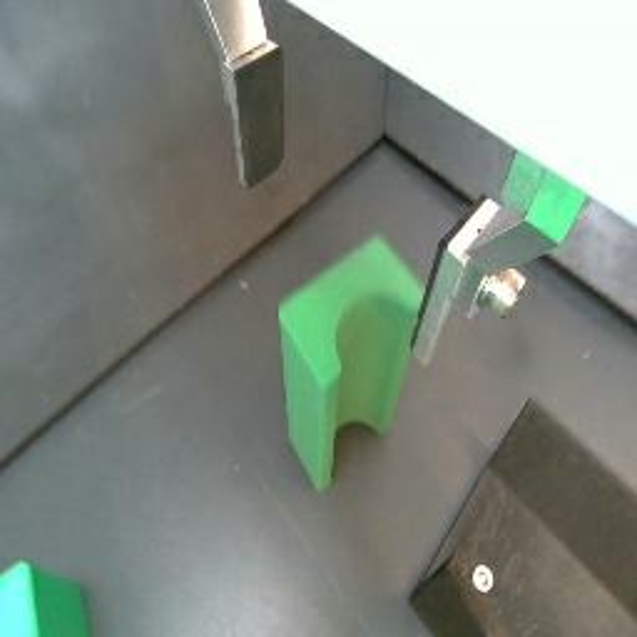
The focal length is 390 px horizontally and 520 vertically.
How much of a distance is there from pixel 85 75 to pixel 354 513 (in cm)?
26.8

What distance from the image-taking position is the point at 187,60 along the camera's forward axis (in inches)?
11.06

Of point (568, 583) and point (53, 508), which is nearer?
point (568, 583)

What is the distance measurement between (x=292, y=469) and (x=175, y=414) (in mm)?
84

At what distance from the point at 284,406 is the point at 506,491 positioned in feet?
0.462

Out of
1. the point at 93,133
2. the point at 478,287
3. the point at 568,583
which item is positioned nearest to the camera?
the point at 478,287

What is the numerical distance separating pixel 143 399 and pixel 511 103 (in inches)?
10.09

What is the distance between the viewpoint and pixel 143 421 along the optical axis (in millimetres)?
257

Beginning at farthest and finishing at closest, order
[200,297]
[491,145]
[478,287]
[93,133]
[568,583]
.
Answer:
[491,145], [200,297], [93,133], [568,583], [478,287]

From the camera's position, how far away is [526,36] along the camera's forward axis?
0.061m

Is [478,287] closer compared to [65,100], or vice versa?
[478,287]

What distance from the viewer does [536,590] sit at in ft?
0.674

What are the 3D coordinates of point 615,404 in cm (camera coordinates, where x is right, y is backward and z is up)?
(20.6, -26.1, -4.2)

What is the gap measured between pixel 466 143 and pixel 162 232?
0.851ft

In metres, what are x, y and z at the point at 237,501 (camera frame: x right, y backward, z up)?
(-0.044, -0.234, -0.081)

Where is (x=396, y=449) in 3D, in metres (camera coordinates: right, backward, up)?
(0.055, -0.248, -0.061)

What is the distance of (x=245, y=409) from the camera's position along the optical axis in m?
0.261

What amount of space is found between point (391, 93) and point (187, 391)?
28.1 centimetres

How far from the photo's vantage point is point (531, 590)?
205 millimetres

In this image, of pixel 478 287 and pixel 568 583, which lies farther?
pixel 568 583

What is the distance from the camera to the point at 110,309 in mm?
264

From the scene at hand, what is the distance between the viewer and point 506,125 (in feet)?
0.223

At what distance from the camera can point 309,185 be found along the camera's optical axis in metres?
0.338
